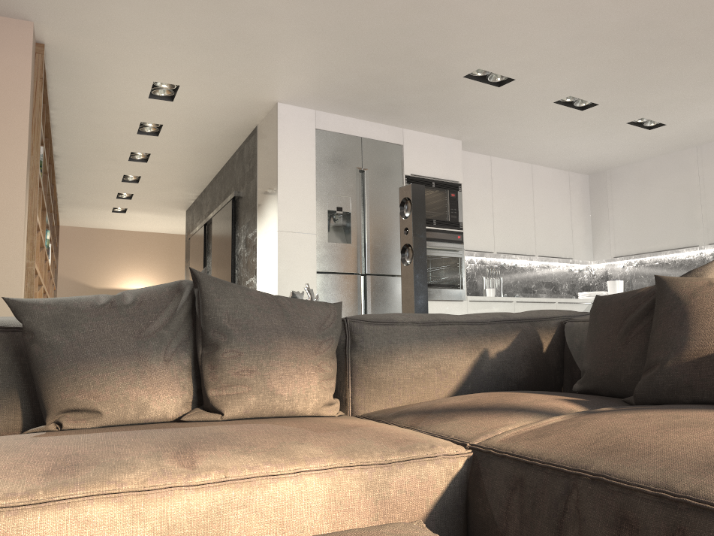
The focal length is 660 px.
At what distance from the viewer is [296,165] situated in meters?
5.34

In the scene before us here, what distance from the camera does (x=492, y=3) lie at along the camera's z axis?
146 inches

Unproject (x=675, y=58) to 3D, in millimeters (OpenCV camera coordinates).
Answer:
(2207, -1456, 4376)

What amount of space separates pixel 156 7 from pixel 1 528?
3413 millimetres

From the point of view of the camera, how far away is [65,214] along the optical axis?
32.3 ft

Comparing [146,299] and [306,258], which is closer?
[146,299]

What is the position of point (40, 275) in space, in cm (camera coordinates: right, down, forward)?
(-245, 6, 543)

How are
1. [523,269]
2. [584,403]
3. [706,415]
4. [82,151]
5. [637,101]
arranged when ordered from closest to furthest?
[706,415] < [584,403] < [637,101] < [82,151] < [523,269]

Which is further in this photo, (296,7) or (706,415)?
(296,7)

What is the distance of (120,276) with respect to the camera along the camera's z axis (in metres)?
11.1

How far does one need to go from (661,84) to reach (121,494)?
495 cm

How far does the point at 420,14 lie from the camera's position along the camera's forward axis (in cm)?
385

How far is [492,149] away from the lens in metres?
6.60

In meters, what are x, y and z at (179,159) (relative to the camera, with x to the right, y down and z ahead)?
(-1.80, -1.11, 6.98)

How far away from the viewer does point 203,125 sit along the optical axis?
19.4 ft

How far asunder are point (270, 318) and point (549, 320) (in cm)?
111

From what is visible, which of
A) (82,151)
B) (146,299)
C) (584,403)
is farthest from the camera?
(82,151)

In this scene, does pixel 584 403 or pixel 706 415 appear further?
pixel 584 403

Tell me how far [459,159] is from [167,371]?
499 centimetres

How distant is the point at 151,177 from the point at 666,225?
568cm

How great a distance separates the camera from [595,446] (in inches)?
44.1

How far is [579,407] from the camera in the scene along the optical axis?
5.04 feet

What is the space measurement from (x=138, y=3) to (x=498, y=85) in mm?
2561
